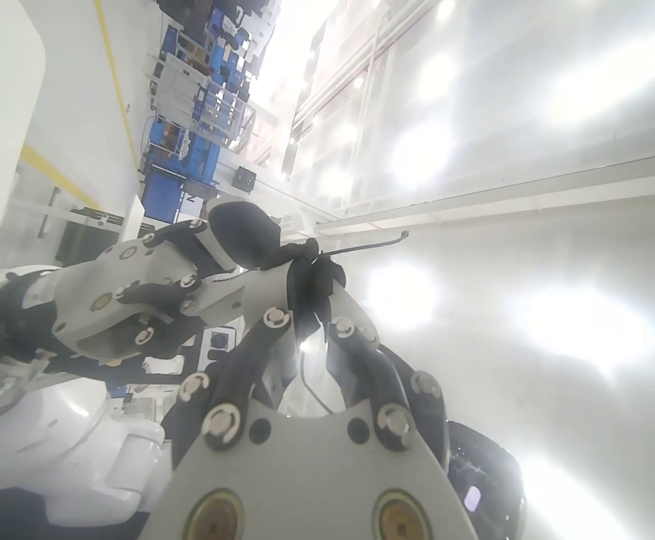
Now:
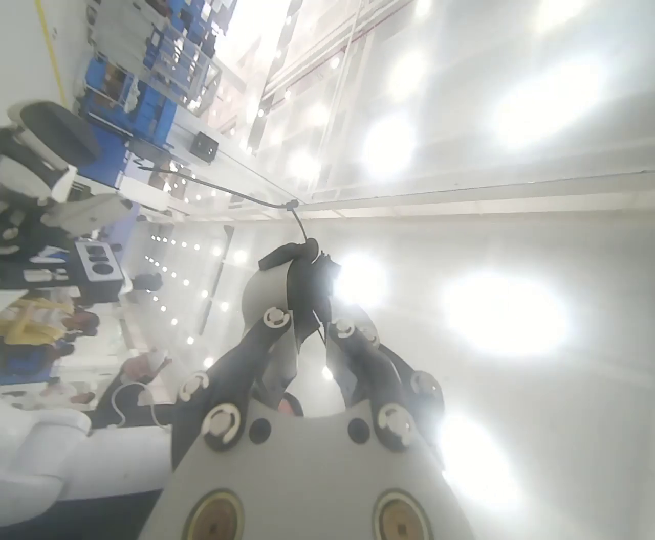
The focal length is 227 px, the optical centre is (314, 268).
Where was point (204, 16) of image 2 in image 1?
[239, 68]
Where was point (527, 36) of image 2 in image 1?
[571, 12]
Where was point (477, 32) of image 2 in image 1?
[509, 22]
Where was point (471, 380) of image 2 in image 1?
[552, 405]
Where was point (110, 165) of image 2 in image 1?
[169, 205]
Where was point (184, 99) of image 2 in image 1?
[225, 141]
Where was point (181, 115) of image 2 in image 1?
[224, 155]
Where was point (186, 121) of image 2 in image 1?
[227, 159]
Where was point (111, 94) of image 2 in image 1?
[168, 146]
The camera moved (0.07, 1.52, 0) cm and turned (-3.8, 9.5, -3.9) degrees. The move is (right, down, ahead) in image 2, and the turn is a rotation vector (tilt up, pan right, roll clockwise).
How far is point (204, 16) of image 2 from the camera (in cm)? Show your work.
In image 1: (239, 68)
Lens distortion: small
Corrected for the turn = (239, 68) rotated by (3.8, -9.5, 3.9) degrees = (204, 17)
Disparity in y = 17 − 16 = 1 px, too small to triangulate
Estimated depth ≈ 508.2 cm
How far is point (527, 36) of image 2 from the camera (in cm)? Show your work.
In image 1: (571, 12)
Lens distortion: small
Corrected for the turn = (571, 12) rotated by (3.8, -9.5, 3.9) degrees = (526, 37)
Disparity in x = 526 − 527 = -1 px, too small to triangulate
Estimated depth ≈ 466.0 cm
